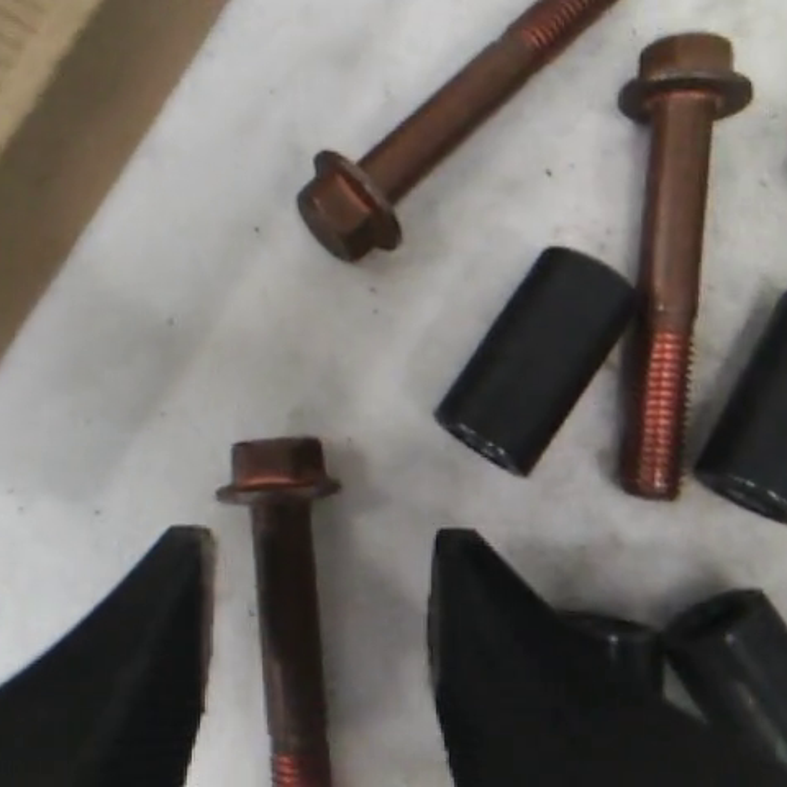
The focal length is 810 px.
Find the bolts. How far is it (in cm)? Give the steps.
Pixel: (664, 277)
Edge pixels: (619, 452), (697, 33)
Size in the image = sqrt((697 - 619)^2 + (452 - 33)^2) = 426 px
True size ≈ 6.9 cm
Distance from the camera = focal length * true size / size in the image = 810 * 6.9 / 426 = 13.1 cm
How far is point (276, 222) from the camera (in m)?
0.15
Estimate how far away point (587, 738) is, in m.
0.07
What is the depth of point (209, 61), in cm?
15.3
